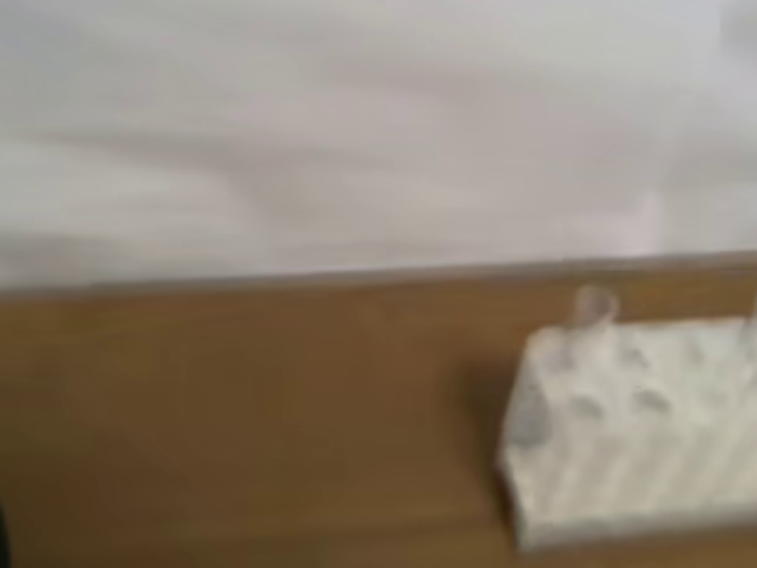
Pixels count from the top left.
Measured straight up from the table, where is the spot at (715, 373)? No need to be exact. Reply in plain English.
Measured up from the table, the spot at (715, 373) is at 9 cm.
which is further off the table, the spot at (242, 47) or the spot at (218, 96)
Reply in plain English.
The one that's higher is the spot at (242, 47).
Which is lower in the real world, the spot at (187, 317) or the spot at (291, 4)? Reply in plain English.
Of the spot at (187, 317) and the spot at (291, 4), the spot at (187, 317) is lower.
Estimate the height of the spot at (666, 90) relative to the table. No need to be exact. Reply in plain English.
The spot at (666, 90) is 13 cm above the table.
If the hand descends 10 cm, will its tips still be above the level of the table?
yes
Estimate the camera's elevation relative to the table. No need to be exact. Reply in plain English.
The lens's height over the table is 35 cm.
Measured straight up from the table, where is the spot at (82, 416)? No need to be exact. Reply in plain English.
Relative to the table, the height of the spot at (82, 416) is 0 cm.
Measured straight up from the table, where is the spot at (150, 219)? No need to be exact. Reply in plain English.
Relative to the table, the height of the spot at (150, 219) is 5 cm.
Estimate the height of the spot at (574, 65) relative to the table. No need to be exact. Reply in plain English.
The spot at (574, 65) is 15 cm above the table.
